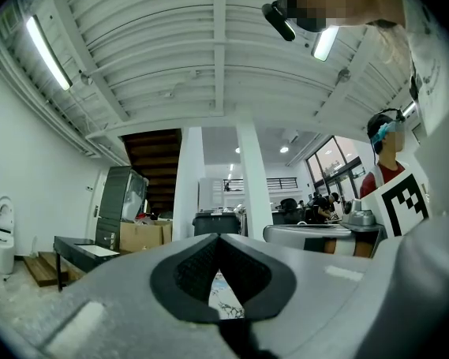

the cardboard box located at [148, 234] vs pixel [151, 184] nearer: The cardboard box located at [148, 234]
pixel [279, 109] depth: 5.7 ft
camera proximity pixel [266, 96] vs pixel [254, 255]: Pixel [254, 255]
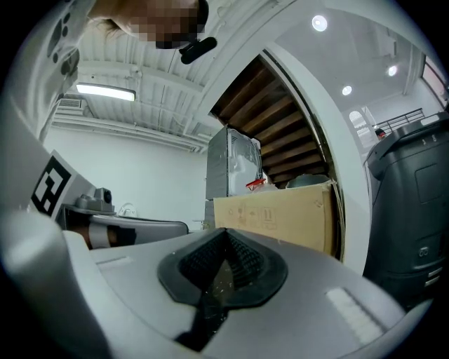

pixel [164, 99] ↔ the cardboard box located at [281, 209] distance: 7.7 ft
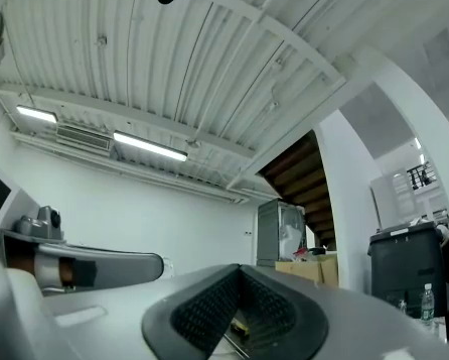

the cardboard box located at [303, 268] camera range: 3.2 ft
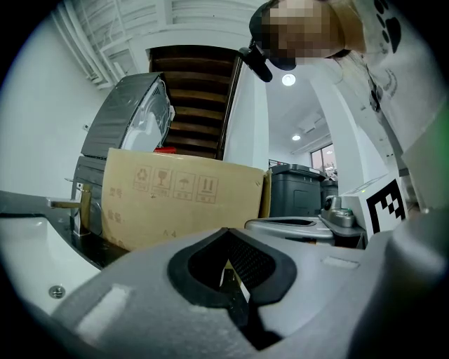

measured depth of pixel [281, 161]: 20.7 ft
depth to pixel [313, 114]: 12.9 ft
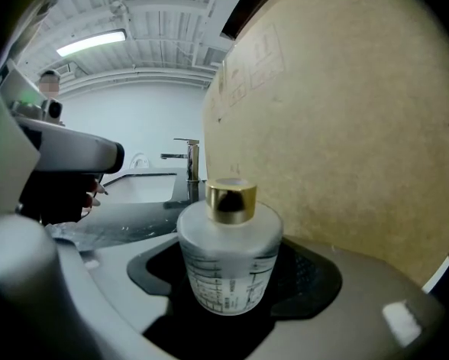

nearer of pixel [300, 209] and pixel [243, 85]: Pixel [300, 209]
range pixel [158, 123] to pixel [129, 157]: 2.9 ft
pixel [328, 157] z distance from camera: 0.2 ft
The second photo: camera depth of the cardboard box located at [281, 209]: 0.8 ft
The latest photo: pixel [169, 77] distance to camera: 5.6 ft
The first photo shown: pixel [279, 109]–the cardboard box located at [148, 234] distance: 8.2 ft
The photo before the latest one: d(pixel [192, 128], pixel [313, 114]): 19.1 ft
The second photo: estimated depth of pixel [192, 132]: 7.3 ft
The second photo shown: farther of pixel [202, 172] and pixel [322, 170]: Pixel [202, 172]
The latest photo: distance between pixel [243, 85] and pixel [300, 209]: 0.5 ft
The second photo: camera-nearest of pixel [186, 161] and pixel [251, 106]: Pixel [251, 106]
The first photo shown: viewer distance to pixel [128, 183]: 4.7 ft
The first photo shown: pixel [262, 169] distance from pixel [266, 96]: 3.8 ft
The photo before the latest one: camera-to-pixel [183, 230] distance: 0.8 ft
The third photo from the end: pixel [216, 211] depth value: 11.7 ft
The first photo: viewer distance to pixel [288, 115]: 5.7 ft
